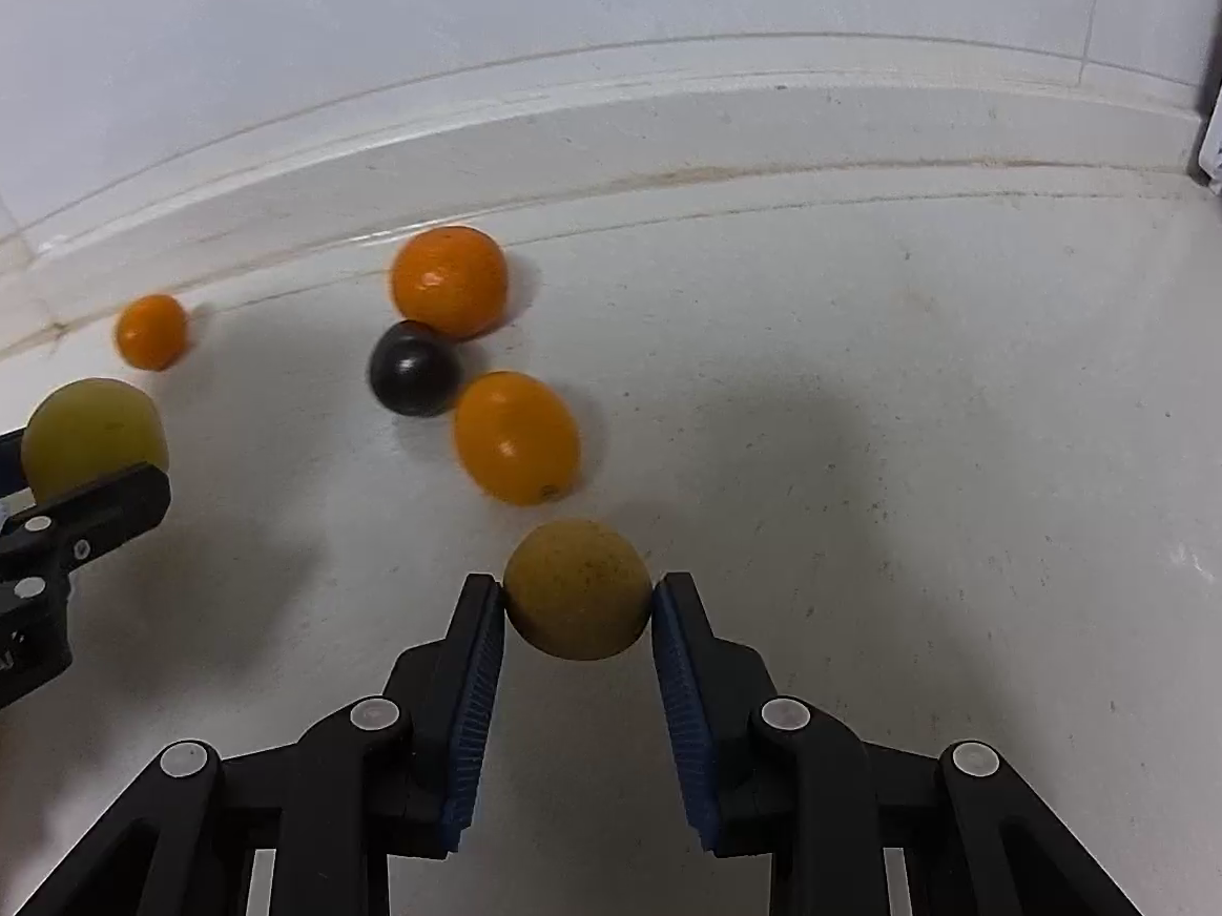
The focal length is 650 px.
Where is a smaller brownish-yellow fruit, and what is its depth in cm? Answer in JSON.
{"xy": [578, 589], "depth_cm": 11.4}
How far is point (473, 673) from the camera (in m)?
0.085
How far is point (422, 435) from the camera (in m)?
0.195
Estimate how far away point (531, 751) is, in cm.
13.2
